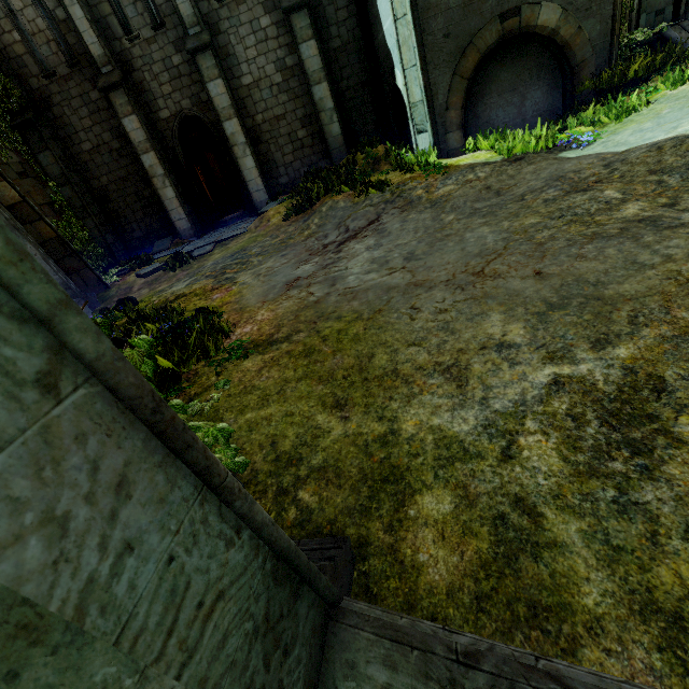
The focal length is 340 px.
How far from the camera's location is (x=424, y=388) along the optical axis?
9.02 ft

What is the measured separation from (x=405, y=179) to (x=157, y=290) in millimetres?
6760

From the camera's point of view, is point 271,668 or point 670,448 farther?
point 670,448

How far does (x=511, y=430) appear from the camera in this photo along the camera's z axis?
221 cm

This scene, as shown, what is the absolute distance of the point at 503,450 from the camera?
2.12 m

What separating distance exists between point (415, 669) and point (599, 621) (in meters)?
0.80

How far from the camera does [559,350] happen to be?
2.59 metres

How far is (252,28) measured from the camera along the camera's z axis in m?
11.3

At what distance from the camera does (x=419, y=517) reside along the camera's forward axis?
195 centimetres

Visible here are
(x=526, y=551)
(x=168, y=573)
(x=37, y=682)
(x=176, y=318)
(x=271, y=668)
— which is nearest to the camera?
(x=37, y=682)

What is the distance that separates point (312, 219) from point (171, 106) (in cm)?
846

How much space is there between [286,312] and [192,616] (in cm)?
396

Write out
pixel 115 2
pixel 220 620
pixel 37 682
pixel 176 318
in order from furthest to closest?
pixel 115 2 > pixel 176 318 > pixel 220 620 > pixel 37 682

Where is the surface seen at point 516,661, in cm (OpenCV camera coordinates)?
(56, 104, 113)

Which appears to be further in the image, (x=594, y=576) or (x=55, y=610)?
(x=594, y=576)

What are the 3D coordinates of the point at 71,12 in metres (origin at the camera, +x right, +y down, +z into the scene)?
(-8.36, -10.18, 10.55)

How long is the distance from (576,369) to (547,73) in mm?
9647

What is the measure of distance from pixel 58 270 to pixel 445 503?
11761 millimetres

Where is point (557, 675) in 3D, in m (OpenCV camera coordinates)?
(0.67, 1.04, 1.08)

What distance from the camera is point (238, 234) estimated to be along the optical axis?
11477 millimetres

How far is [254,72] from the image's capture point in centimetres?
1178

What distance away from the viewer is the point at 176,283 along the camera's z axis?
826 cm

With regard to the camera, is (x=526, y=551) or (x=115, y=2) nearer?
(x=526, y=551)
